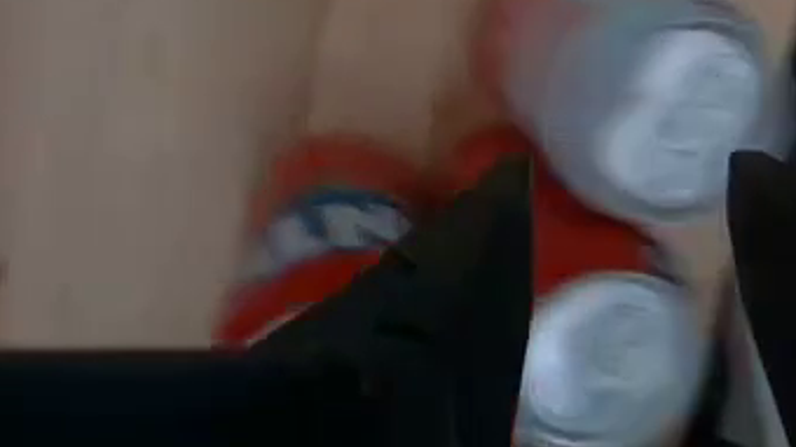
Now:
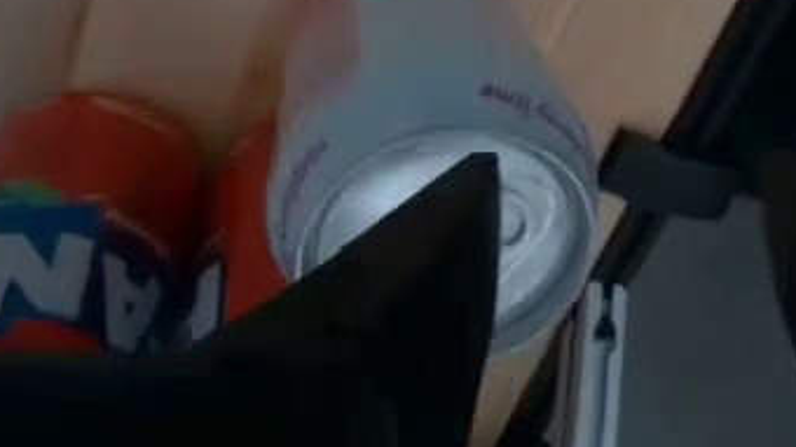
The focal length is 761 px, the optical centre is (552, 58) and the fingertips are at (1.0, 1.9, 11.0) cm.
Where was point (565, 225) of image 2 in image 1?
[756, 101]
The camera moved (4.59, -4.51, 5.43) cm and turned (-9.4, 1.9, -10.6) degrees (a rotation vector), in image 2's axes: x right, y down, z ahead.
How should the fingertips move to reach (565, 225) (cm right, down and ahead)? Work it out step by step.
In image 1: (756, 101)
Lens distortion: small
Corrected for the turn = (756, 101) rotated by (9.4, -1.9, 10.6) degrees = (730, 11)
Parallax in y = 11 - 225 = -214 px
Pixels from centre = 11 - 58 = -47 px
Depth = (focal length * move down - pixels from centre * move ahead) / parallax = (761 * (-4.51) - (-47) * 5.43) / (-214) = (-3432.11 - (-255.21)) / (-214) = -3176.9 / (-214) = 14.8 cm
Right of the camera = (x - centre x) * depth / focal length = (565 - 552) * 14.8 / 761 = 0.3 cm
Down from the camera = (y - centre y) * depth / focal length = (225 - 58) * 14.8 / 761 = 3.2 cm
From the fingertips = (right, down, depth) - fingertips = (0.3, 3.2, 14.8) - (1.0, 1.9, 11.0) = (-0.7, 1.3, 3.8) cm
Between the fingers? no
